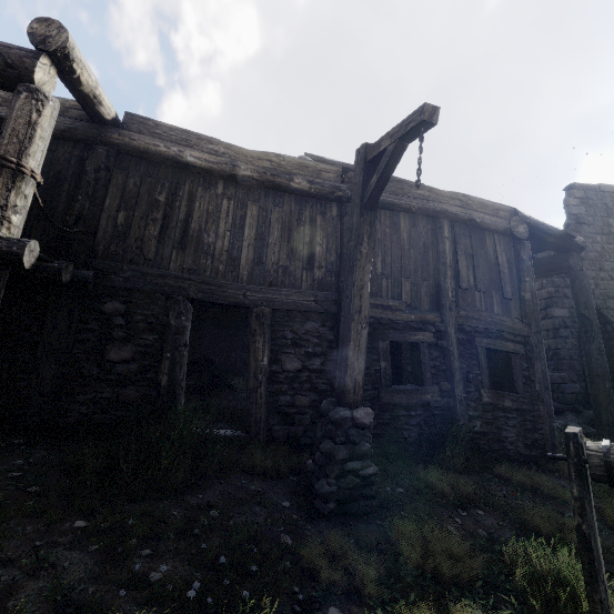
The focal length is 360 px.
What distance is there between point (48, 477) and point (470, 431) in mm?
6624

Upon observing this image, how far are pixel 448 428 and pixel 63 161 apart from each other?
870cm

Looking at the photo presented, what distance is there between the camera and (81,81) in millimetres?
4999

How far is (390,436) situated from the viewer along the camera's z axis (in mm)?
6944

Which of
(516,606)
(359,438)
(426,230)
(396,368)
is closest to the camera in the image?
(516,606)

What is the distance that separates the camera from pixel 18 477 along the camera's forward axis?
13.5 ft

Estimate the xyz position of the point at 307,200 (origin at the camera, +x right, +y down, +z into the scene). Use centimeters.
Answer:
(1, -225, 739)

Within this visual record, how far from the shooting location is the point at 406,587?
3265 millimetres

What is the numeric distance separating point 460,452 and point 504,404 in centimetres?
169

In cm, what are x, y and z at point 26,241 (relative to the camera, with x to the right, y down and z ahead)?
(-298, -71, 390)

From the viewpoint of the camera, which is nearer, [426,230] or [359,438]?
[359,438]

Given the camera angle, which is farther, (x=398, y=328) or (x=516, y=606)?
(x=398, y=328)

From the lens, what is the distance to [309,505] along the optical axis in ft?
14.5

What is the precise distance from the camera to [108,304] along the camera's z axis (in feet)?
19.7

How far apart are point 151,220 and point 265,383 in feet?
11.6

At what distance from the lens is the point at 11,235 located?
13.0 ft

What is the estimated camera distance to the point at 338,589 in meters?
3.08

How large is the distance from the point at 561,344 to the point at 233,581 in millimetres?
14898

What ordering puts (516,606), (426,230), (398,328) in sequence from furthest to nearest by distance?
(426,230), (398,328), (516,606)

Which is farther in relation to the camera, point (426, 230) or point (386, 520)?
point (426, 230)

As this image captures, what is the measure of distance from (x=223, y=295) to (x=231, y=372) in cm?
933

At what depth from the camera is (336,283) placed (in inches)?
283

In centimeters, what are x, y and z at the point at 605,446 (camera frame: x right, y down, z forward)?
(194, 90, 225)
